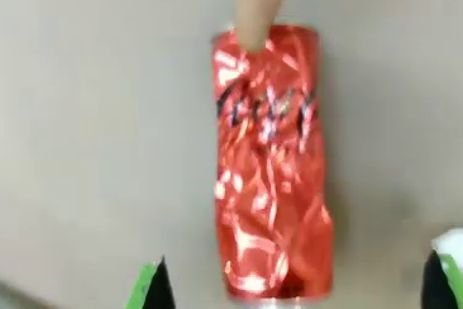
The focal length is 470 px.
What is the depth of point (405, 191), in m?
0.233
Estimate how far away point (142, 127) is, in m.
0.250
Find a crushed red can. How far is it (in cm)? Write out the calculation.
Location: (273, 219)
Edge pixels: (217, 175), (324, 166)
Span in pixels = √((324 − 217)² + (175 − 166)²) = 107 px
Actual span ≈ 4.7 cm
Depth = focal length × actual span ÷ span in pixels = 470 × 4.7 ÷ 107 = 20.6 cm
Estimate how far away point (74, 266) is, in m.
0.254
